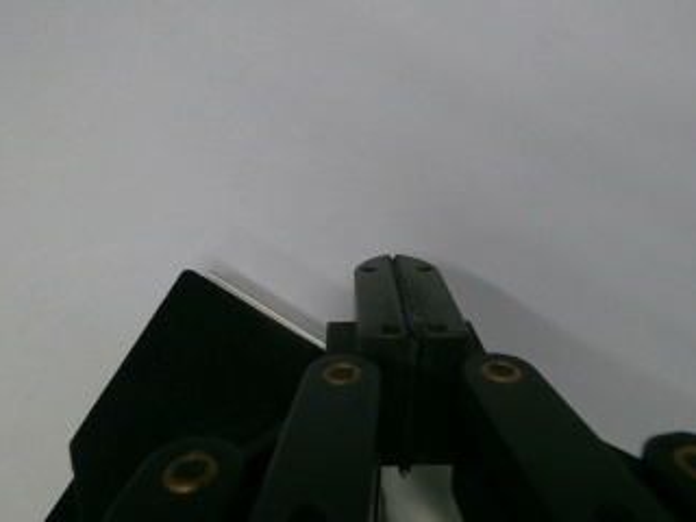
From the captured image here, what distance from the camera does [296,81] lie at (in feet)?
0.450

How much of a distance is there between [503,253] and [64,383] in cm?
11.7

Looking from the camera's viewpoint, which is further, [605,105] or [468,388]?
[605,105]

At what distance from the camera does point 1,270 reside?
13.5cm

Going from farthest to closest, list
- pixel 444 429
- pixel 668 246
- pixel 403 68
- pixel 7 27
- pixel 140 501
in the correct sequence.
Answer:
pixel 7 27 > pixel 403 68 > pixel 668 246 > pixel 444 429 > pixel 140 501

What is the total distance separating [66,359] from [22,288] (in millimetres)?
26

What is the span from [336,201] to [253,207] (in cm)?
2.3

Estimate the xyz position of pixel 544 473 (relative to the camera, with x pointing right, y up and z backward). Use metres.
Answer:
(0.021, -0.023, -0.051)

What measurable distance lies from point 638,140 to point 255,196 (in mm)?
99

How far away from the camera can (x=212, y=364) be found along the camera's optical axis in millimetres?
92

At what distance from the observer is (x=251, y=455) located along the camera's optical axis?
6.1 cm

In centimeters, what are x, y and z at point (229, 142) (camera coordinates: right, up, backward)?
(-3.4, 3.4, -13.5)

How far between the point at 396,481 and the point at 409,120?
0.293 ft

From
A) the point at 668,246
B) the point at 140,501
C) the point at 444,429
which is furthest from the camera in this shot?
the point at 668,246

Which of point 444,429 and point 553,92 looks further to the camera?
point 553,92

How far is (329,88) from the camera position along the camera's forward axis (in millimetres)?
135

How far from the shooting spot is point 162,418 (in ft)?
0.298

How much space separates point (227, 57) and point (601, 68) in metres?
0.106

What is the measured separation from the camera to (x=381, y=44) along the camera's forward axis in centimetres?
13.6

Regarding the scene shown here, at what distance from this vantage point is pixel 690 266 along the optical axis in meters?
0.107

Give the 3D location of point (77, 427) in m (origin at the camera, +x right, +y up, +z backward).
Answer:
(-0.066, -0.040, -0.115)

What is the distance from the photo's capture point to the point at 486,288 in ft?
0.369

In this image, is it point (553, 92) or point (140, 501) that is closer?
point (140, 501)
